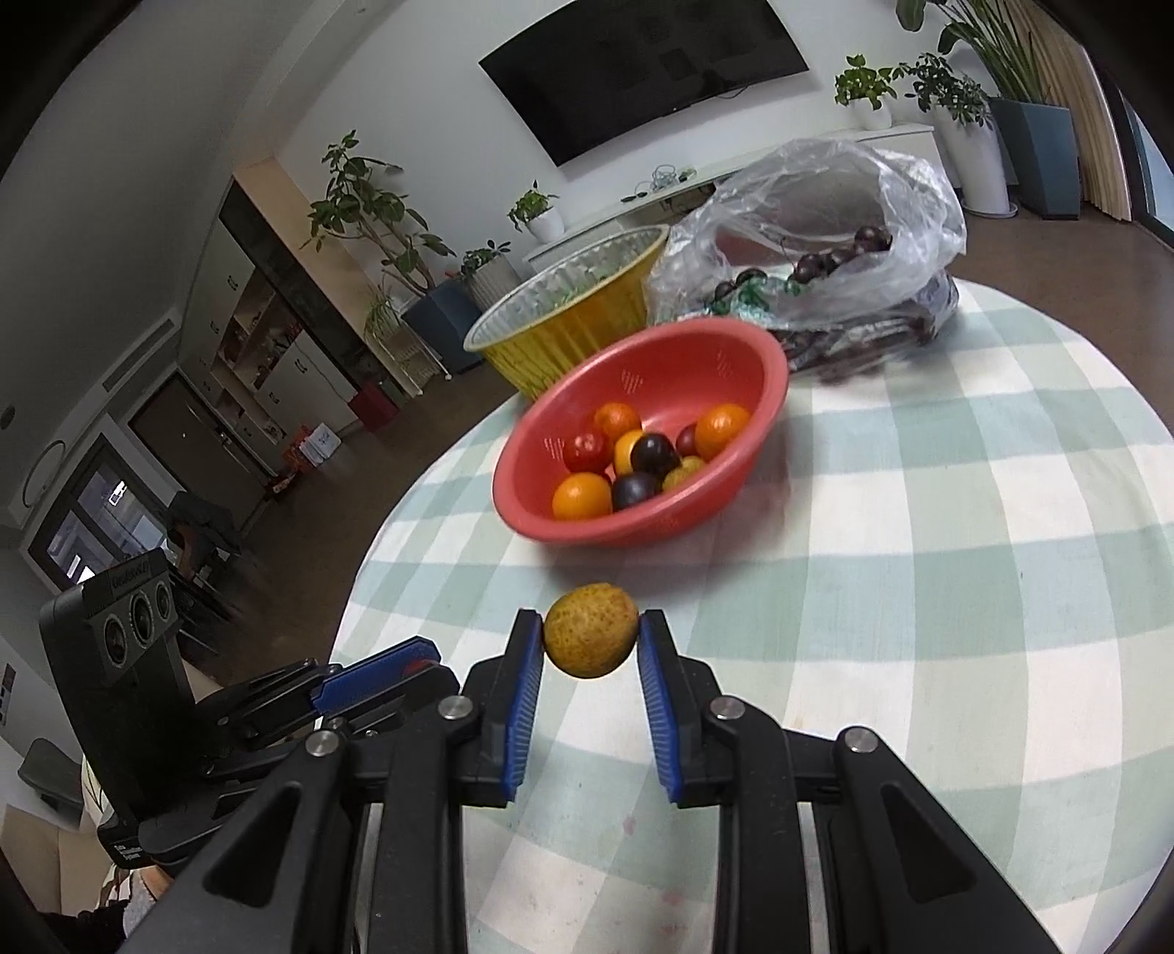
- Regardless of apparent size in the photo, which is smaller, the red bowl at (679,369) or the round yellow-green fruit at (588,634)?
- the round yellow-green fruit
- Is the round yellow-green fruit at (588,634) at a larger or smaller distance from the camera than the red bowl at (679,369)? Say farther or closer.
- closer
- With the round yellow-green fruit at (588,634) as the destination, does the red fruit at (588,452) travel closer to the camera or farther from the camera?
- closer
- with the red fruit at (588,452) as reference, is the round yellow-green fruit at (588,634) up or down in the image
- down
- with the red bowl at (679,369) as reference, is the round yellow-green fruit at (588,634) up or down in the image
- down
